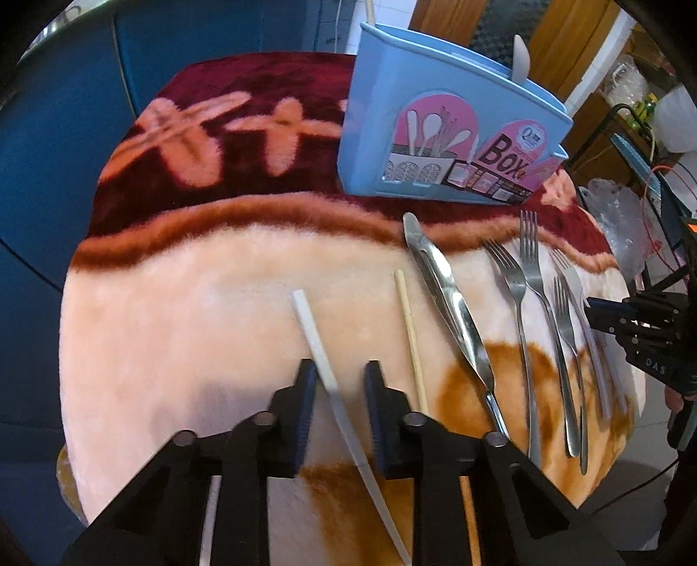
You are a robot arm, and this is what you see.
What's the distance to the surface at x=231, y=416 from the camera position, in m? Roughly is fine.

0.11 m

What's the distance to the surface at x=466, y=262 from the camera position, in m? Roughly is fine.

0.16 m

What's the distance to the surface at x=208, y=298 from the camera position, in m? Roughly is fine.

0.13 m

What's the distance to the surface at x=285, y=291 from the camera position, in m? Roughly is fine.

0.13 m

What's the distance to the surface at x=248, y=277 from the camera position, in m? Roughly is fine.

0.13 m

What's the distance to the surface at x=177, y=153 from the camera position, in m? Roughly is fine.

0.16 m

